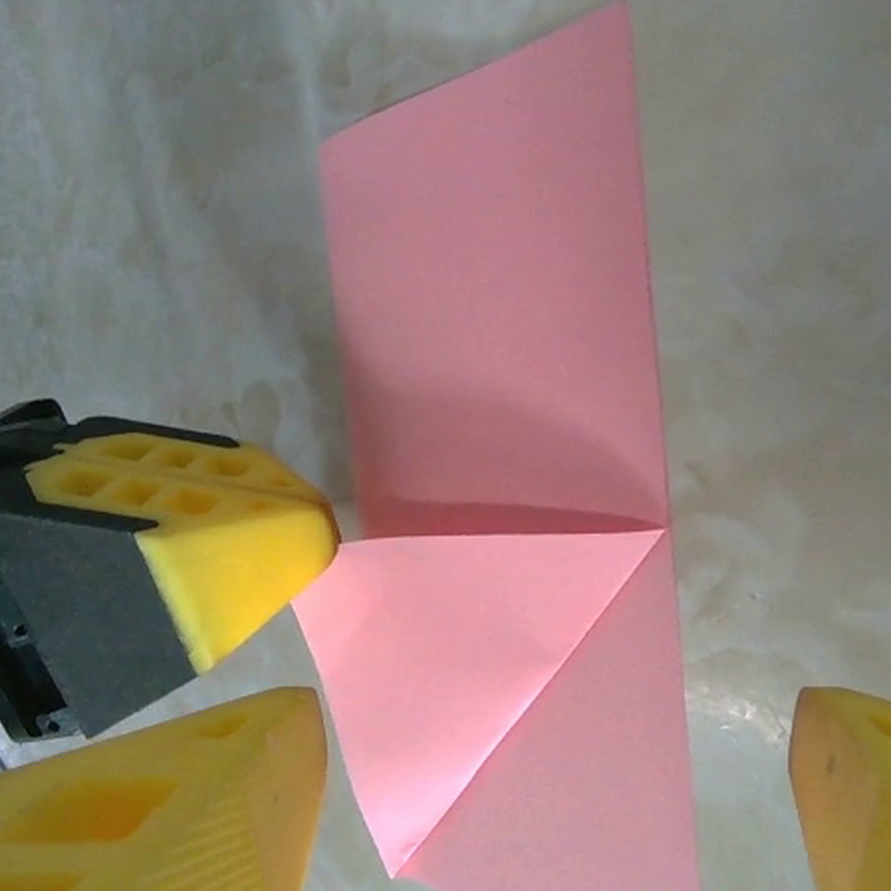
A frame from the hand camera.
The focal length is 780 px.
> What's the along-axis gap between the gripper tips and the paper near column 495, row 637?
0.070 m.
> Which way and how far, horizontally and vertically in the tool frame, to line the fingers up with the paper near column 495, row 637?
Left: 0.014 m; down: 0.046 m.
